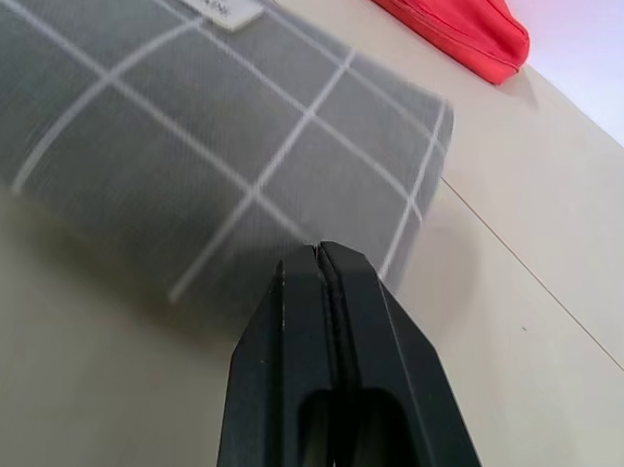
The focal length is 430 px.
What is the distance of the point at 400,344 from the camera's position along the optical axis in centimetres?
6.4

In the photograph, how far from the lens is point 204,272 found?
0.09 meters

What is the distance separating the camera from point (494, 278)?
210 millimetres

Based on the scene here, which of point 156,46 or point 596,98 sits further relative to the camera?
point 596,98

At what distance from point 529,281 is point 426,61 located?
0.770 feet

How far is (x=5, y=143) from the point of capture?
0.08 m

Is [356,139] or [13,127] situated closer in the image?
[13,127]

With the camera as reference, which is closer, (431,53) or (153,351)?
(153,351)

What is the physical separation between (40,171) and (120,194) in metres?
0.02

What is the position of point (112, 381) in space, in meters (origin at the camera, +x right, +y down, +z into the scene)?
(-0.045, 0.033, 0.094)

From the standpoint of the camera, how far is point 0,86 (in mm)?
85

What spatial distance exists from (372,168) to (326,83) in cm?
3.2

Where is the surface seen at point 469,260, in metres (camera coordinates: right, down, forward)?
(0.076, 0.013, 0.209)

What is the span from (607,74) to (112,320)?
0.60m

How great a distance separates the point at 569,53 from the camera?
0.52m

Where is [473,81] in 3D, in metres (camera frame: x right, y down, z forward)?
(0.152, -0.143, 0.409)

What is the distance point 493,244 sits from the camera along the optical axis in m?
0.23

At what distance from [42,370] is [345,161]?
0.09 metres

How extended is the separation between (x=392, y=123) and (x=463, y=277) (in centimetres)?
9.0

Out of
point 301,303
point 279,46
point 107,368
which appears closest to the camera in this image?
point 301,303

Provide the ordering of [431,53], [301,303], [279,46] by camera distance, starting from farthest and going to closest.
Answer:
[431,53], [279,46], [301,303]

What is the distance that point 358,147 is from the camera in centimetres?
12.7

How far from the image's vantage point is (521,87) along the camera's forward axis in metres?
0.47
